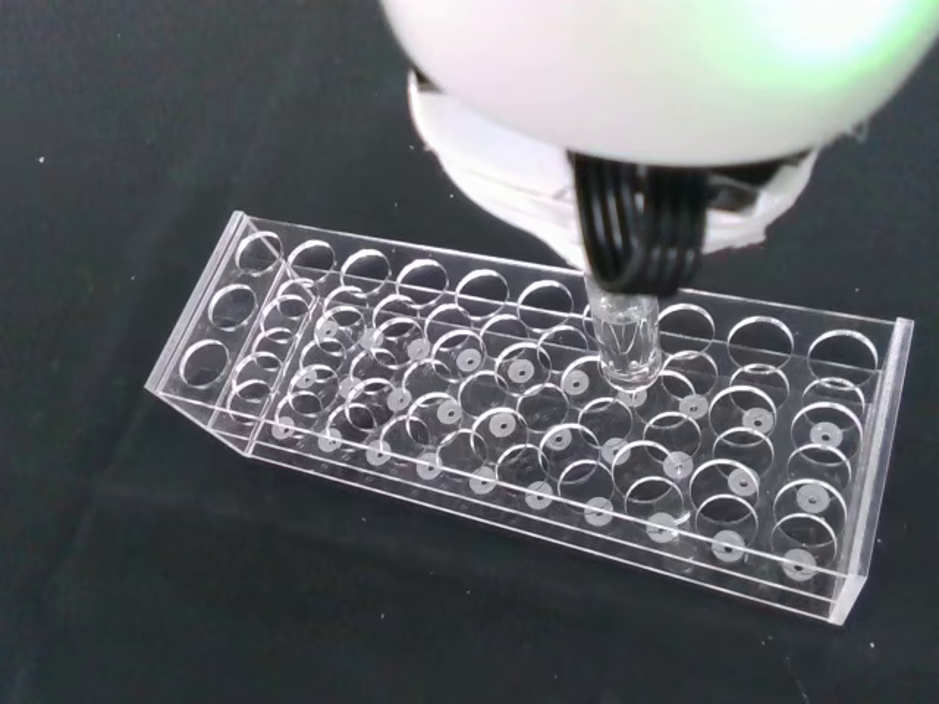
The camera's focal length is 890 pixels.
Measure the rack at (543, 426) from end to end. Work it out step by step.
Real size ~ 23.8 cm
Edge pixels: (166, 344), (886, 475)
Apparent size = sqrt((886 - 166)**2 + (475 - 344)**2) = 732 px
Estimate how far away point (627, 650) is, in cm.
30.4
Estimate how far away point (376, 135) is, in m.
0.43
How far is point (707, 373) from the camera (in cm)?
32.3
